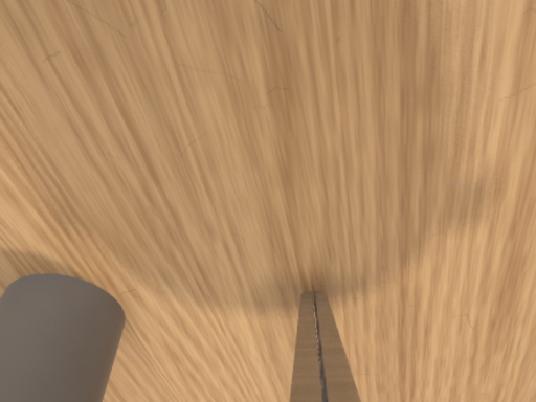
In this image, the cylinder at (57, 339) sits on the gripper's left.
